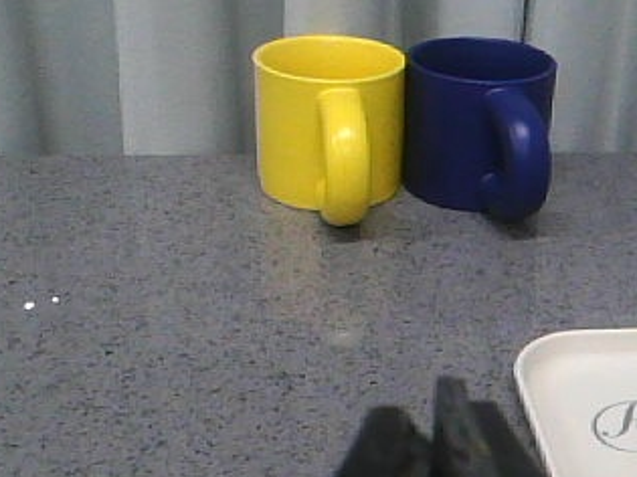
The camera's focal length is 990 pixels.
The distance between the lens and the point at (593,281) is 507 millimetres.
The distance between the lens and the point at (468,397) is 400 millimetres.
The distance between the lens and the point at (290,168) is 579 millimetres.
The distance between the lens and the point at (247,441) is 397 millimetres.
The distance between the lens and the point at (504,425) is 110 millimetres.
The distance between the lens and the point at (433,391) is 422 millimetres.
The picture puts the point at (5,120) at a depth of 662 millimetres.
